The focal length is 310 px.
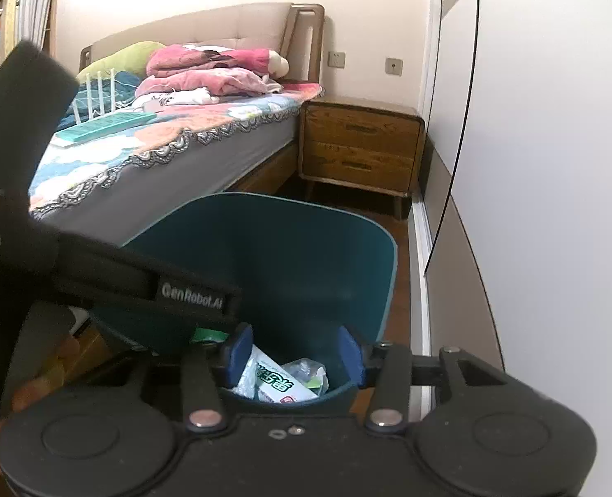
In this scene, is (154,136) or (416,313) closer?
(154,136)

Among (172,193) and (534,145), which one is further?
(172,193)

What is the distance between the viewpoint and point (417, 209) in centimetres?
117.2

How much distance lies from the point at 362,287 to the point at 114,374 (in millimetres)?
268

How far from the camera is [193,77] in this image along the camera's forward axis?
2.643ft

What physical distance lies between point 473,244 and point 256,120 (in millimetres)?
627

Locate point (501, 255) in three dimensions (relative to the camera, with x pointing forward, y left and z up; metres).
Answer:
(0.343, -0.255, -0.006)

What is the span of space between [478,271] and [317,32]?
1323 mm

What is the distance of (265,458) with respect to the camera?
4.5 cm

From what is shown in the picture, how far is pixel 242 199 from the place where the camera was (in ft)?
1.095

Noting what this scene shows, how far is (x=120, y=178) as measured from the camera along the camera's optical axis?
38.4cm

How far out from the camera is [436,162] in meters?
0.995

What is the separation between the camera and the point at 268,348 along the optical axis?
41.9 centimetres

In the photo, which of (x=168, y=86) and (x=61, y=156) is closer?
(x=61, y=156)

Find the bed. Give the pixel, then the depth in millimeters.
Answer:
(172, 151), 493 millimeters

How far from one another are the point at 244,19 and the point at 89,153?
1.258m

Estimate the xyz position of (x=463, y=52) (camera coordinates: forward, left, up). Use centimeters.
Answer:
(61.4, -41.9, 52.5)

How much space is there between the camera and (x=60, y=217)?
0.947 ft
